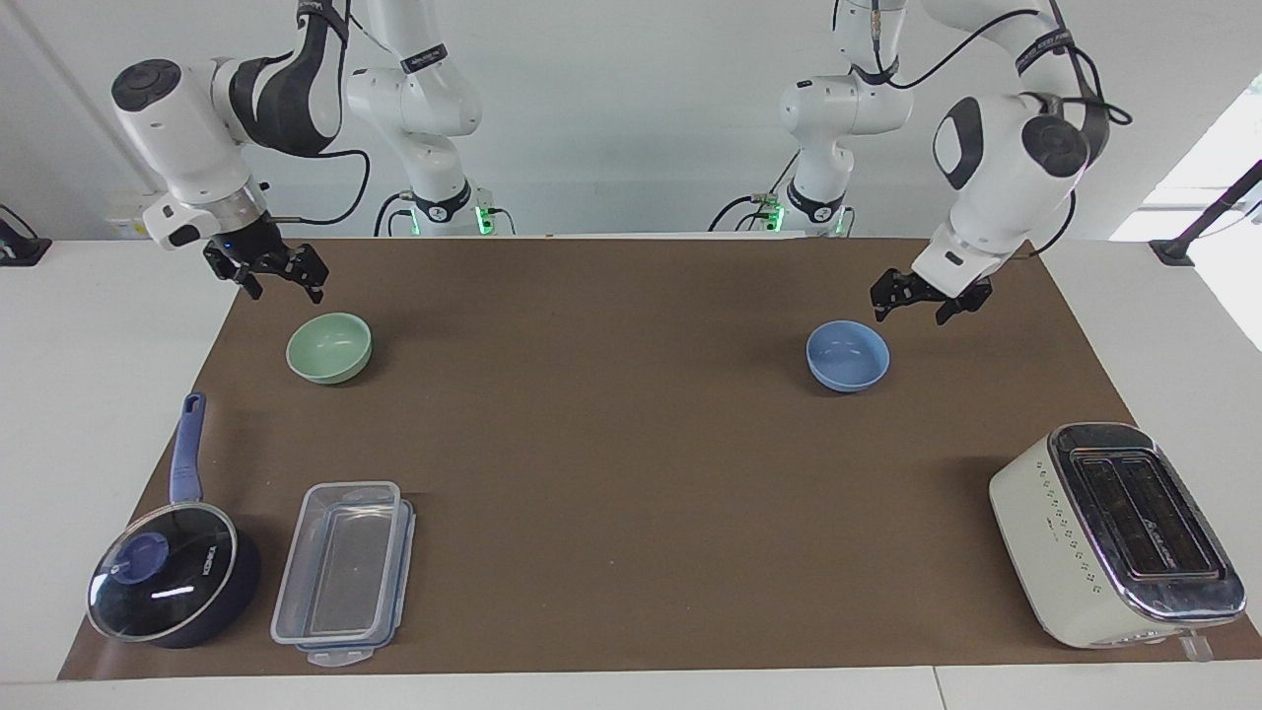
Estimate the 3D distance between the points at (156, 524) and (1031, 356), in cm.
142.3
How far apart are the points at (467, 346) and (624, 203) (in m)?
1.039
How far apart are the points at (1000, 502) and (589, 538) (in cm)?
60.4
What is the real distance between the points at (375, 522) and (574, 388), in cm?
36.8
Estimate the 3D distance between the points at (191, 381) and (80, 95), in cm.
114.7
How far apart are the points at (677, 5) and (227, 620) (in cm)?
152.4
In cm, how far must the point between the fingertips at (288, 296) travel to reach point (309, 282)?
7.4
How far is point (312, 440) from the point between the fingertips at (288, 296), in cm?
23.4
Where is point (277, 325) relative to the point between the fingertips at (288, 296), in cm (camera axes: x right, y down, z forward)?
-13.3, 3.4, 20.0
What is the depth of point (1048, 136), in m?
0.609
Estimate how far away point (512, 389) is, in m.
1.032
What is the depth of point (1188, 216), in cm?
120.4
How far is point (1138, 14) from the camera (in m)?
1.532
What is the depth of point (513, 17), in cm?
148.4
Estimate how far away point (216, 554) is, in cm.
76.6
